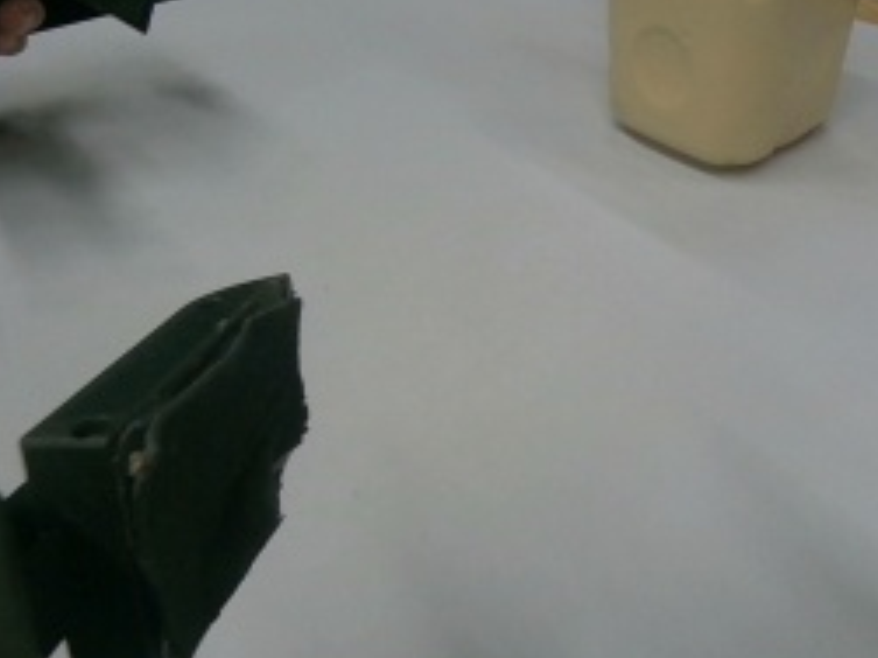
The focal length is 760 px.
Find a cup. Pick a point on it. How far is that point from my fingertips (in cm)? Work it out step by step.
Where the fingertips would meet: at (597, 320), depth ≈ 11.2 cm
Cup: at (739, 1), depth ≈ 26.9 cm
Ahead = object depth - fingertip depth = 26.9 - 11.2 = 15.7 cm
Right of the fingertips ≈ 6.3 cm
Down from the fingertips ≈ -10.4 cm
Total distance = √(ahead² + right² + down²) = √(15.7² + 6.3² + (-10.4)²) = 19.9 cm
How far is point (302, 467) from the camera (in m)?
0.212
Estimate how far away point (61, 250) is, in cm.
30.1
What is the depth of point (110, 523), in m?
0.060
